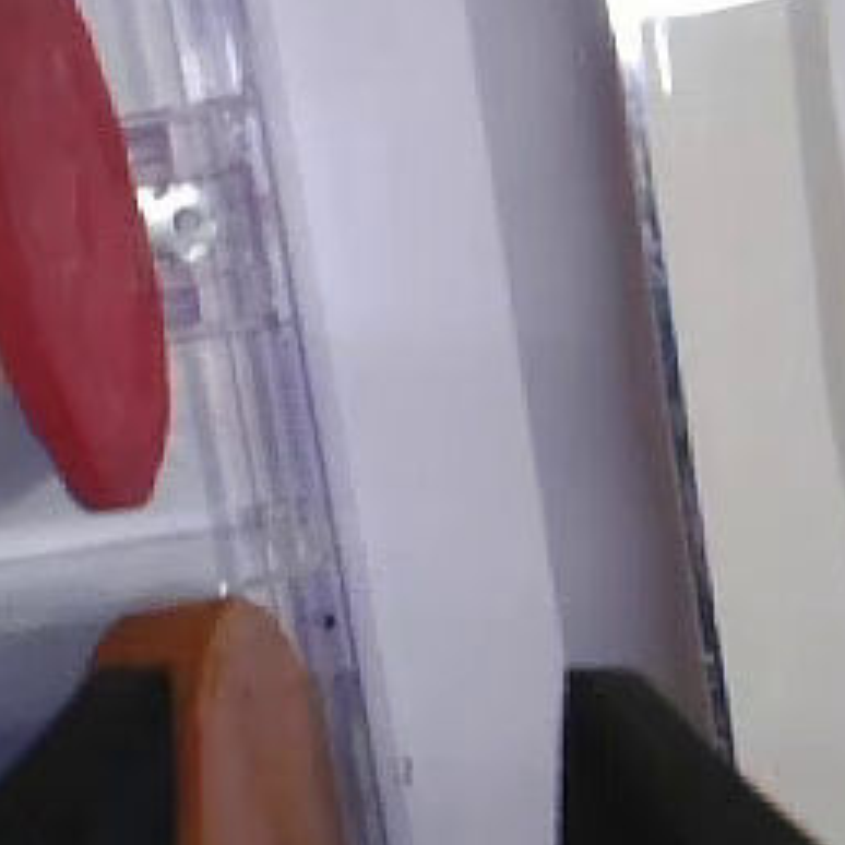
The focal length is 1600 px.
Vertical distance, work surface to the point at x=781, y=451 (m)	0.000
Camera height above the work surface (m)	0.268
